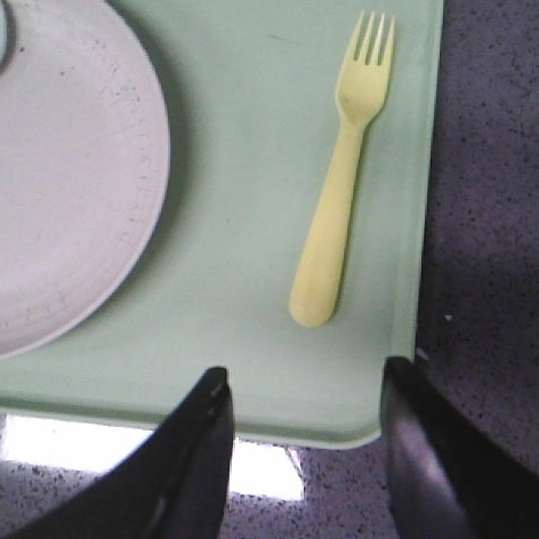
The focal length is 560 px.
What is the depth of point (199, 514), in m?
0.079
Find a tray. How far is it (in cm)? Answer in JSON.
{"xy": [247, 62], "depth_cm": 29.4}
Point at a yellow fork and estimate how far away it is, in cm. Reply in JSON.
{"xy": [361, 87], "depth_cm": 28.6}
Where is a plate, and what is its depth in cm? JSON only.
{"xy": [59, 174], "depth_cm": 28.3}
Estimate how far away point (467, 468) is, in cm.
7.4
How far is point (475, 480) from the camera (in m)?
0.071
